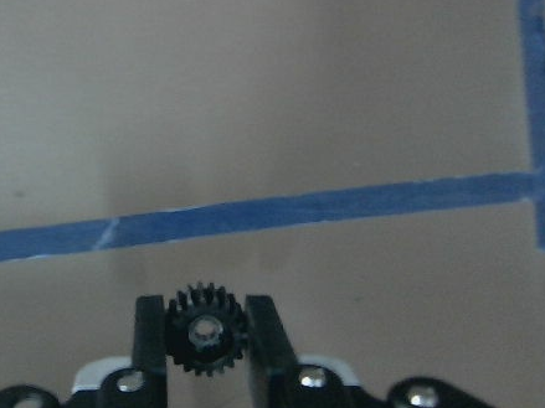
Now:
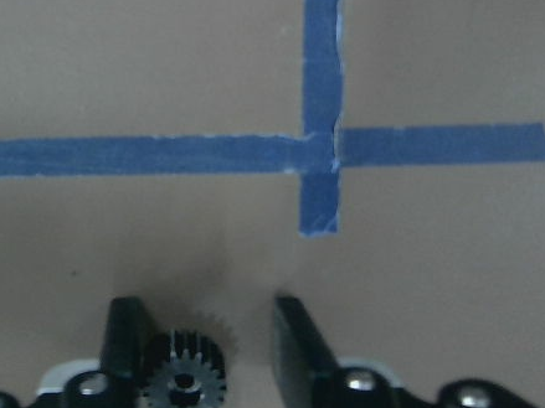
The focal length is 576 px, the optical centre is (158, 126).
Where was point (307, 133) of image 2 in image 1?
[536, 167]
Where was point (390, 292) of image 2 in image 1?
out of view
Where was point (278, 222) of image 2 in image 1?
[519, 242]
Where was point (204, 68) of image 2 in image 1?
[451, 124]
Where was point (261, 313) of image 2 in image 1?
[511, 319]
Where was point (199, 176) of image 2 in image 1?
[453, 210]
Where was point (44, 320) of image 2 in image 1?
[332, 343]
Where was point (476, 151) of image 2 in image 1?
out of view
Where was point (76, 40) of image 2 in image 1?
[350, 112]
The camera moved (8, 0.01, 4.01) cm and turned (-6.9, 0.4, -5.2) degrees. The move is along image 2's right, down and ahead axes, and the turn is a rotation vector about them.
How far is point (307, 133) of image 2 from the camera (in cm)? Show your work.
Match in image 1: (536, 167)
Lens distortion: small
Without the rotation = (536, 167) rotated by (6.9, -0.4, 5.2) degrees = (526, 131)
Parallax in x = 526 − 307 = 219 px
Pixels from centre = 526 − 158 = 368 px
Depth = (focal length × move right − pixels from centre × move ahead) / parallax = (576 × 8 − 368 × 4.01) / 219 = (4608 − 1475.68) / 219 = 3132.32 / 219 = 14.3 cm
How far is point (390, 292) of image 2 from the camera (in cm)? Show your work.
Match in image 1: out of view, so can't triangulate
Depth by eye ≈ 15.0 cm
